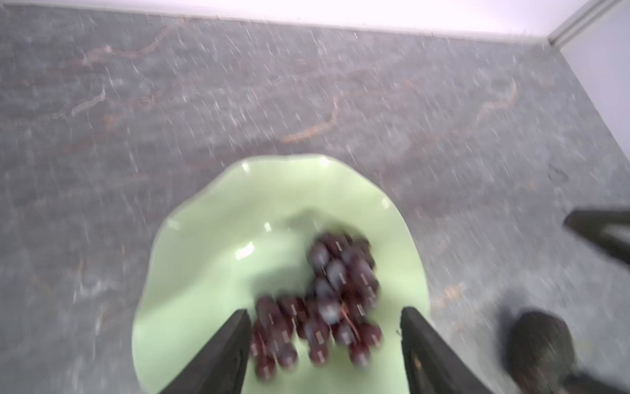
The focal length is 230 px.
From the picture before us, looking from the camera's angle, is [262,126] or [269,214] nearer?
[269,214]

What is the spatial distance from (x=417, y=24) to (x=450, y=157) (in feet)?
0.87

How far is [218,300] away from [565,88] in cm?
75.4

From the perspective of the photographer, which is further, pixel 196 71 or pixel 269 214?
pixel 196 71

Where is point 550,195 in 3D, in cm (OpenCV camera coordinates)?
(39.1, -0.2, 36.8)

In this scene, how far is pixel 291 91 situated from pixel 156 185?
198 mm

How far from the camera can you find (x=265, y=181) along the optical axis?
218 millimetres

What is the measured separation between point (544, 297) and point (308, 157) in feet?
1.21

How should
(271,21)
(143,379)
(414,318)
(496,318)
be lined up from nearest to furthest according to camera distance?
(414,318) → (143,379) → (496,318) → (271,21)

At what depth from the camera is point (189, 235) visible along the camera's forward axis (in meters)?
0.19

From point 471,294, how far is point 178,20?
511 mm

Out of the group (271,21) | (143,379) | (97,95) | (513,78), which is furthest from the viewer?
(513,78)

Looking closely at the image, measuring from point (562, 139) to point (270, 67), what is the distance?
0.55 meters

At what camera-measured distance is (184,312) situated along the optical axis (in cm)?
17.9

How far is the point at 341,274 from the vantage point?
0.591ft

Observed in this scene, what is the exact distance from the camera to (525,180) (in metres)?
0.36

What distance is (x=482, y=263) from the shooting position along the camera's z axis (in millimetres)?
301

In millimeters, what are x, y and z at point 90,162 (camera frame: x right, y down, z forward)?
(-227, -33, 236)

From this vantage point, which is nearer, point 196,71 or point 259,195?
point 259,195

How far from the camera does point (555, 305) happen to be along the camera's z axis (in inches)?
12.04

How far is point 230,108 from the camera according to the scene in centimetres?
28.8

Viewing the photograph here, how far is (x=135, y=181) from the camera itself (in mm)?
240

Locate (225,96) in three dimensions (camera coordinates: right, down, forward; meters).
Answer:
(-0.113, -0.119, 0.292)
